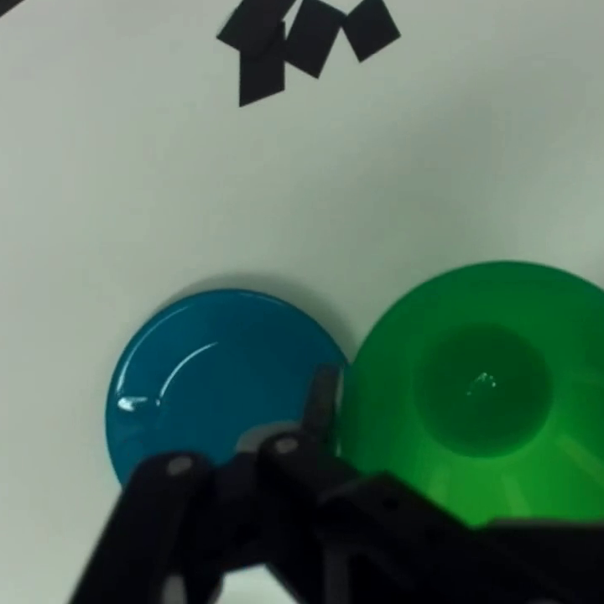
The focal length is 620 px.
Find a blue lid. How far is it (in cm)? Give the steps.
Position in the image: (216, 378)
Edges: (105, 432), (313, 318)
Size in pixels = sqrt((313 - 105)^2 + (432 - 318)^2) = 237 px
Physical size ≈ 9.0 cm
Depth = focal length * physical size / size in pixels = 620 * 9.0 / 237 = 23.5 cm
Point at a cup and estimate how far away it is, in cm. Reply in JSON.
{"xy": [489, 389], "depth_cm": 15.5}
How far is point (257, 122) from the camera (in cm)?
23.2
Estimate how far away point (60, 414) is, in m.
0.24
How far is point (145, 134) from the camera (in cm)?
23.9
